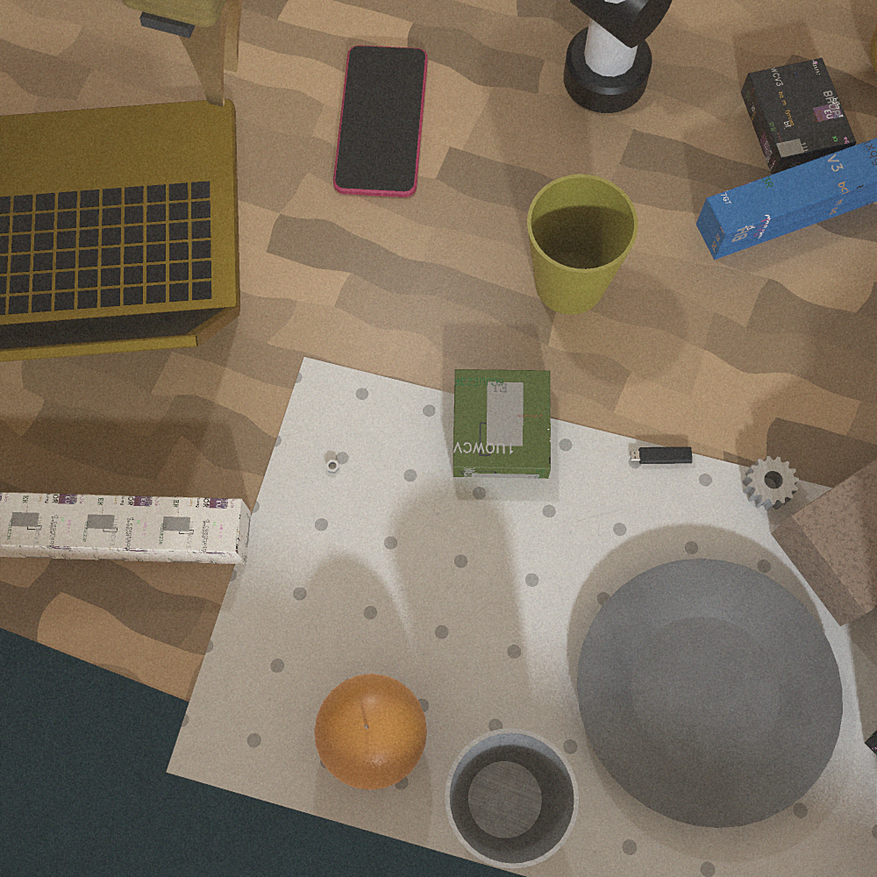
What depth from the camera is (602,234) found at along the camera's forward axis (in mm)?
915

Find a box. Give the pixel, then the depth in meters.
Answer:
(502, 424), 0.881 meters

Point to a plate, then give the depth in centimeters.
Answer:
(709, 693), 83.7 centimeters

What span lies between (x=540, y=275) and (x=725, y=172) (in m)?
0.217

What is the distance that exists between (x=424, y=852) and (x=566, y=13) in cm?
96.6

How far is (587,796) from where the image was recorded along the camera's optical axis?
819mm

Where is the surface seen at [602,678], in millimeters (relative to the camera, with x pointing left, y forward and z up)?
(-120, 833, -176)

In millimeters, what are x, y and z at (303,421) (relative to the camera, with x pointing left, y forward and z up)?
(109, 914, 14)

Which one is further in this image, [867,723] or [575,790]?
[867,723]

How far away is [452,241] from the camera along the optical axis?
3.162 feet

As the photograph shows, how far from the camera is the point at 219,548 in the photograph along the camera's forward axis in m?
0.839

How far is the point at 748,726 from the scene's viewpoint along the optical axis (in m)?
0.829

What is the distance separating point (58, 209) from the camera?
96.6 centimetres

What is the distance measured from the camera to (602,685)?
832mm

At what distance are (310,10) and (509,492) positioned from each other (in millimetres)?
493

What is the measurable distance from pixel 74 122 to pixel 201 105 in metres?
0.112

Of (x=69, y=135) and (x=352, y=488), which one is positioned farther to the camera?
(x=69, y=135)

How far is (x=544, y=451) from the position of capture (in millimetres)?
874

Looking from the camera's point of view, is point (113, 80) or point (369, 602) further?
point (113, 80)
